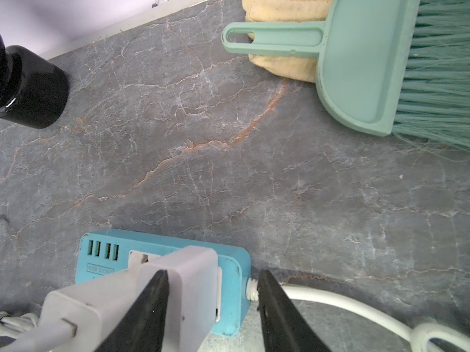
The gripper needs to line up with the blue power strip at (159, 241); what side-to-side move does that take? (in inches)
Around 1.7 inches left.
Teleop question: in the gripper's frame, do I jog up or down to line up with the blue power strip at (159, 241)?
Move the gripper down.
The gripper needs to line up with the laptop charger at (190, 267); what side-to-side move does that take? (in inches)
Around 0.4 inches left.
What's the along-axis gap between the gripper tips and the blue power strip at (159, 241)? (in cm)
6.3 centimetres in the pointing direction.
